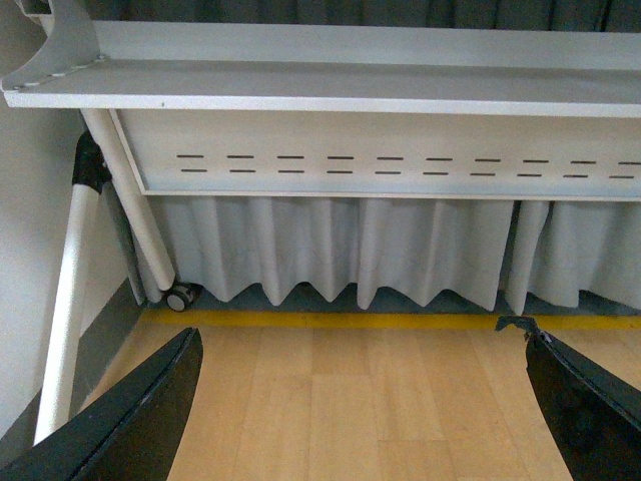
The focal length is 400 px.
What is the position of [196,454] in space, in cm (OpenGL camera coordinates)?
(-20.5, -34.7, -66.1)

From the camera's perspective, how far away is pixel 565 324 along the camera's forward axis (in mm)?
892

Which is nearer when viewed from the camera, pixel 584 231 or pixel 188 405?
pixel 188 405

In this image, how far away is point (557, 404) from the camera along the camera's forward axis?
0.086 metres

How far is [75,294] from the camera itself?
59.1 centimetres

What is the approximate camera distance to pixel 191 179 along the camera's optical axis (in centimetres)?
71.8

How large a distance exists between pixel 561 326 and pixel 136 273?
96.4 centimetres

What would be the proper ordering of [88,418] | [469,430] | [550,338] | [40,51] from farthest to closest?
[469,430] → [40,51] → [550,338] → [88,418]

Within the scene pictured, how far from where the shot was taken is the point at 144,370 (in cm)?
8.1

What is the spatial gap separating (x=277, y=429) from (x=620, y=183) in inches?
30.69

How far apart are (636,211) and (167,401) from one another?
996mm

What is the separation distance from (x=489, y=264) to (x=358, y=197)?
1.050 feet

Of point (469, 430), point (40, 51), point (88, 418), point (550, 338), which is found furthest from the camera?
point (469, 430)

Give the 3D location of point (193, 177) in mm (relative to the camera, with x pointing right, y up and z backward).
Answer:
(-226, 122, -715)

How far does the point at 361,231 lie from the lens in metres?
0.815

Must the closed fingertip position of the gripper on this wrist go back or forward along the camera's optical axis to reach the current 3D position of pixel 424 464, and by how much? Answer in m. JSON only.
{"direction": "forward", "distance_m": 0.552}

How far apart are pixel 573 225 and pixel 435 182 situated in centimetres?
32.5

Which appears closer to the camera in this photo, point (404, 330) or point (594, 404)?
point (594, 404)

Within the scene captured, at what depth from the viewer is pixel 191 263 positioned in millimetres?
897

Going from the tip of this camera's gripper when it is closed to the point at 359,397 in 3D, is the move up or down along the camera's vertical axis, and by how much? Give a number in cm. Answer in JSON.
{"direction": "down", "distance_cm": 26.7}

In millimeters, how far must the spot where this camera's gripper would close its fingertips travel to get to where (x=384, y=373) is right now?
750

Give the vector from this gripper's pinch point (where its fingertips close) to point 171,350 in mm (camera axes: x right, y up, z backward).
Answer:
(-41, -1, 15)

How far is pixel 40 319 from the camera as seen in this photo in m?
0.675

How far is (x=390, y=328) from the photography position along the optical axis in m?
0.902

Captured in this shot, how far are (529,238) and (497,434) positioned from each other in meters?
0.387

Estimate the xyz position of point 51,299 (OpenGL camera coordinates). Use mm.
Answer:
(-485, -95, -715)

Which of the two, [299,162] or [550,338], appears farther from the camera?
[299,162]
